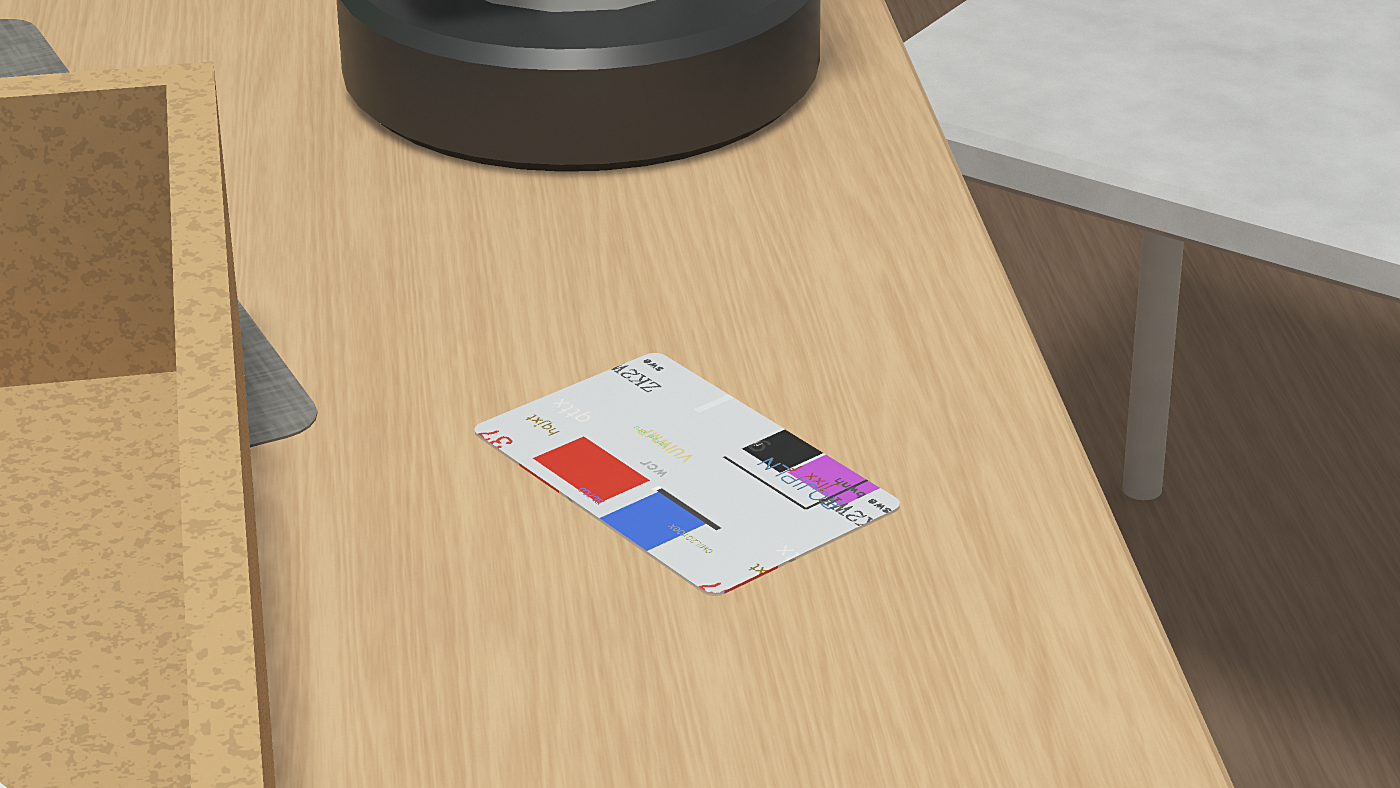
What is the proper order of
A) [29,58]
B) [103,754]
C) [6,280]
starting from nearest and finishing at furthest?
[103,754]
[6,280]
[29,58]

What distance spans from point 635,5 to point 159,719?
0.929 feet

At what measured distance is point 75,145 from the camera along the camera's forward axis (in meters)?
0.639

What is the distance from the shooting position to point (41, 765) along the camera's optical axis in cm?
54.7

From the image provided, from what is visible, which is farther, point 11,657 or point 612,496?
point 612,496

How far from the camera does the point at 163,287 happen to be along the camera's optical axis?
2.166 ft

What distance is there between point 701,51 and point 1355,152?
825mm

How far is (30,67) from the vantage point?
823 millimetres

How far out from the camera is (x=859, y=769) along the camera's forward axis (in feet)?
1.805

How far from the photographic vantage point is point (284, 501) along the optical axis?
2.071 feet

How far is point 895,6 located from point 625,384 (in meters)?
2.189

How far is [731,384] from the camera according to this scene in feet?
2.205

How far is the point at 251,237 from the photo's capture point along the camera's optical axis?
73.6cm

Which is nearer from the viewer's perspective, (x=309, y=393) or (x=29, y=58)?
(x=309, y=393)

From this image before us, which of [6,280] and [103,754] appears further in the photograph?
[6,280]

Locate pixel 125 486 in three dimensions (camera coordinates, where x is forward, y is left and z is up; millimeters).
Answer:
(630, 124, -20)

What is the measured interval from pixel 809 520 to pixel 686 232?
136 millimetres

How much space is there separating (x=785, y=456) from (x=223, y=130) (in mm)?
224

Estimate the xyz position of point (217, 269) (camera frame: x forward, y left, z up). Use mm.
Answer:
(563, 93, 24)

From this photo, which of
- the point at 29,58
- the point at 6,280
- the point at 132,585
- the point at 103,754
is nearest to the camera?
the point at 103,754

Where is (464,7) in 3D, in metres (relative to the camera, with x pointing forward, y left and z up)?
(0.772, 0.062, 0.102)

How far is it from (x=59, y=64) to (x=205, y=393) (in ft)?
1.080

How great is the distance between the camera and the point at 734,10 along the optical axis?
30.26 inches
